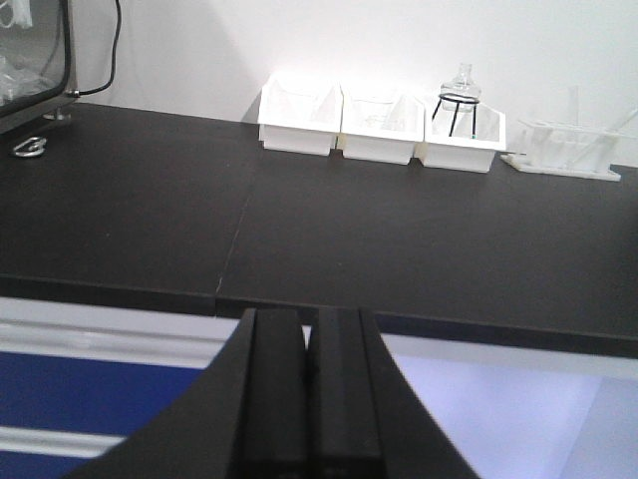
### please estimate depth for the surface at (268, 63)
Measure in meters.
1.09m

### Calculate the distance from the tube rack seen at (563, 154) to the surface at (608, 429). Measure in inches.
23in

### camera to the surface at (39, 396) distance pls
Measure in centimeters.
54cm

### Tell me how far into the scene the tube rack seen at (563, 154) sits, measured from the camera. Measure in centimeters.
103cm

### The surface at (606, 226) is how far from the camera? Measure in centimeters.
76cm

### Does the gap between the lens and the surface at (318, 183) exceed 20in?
yes

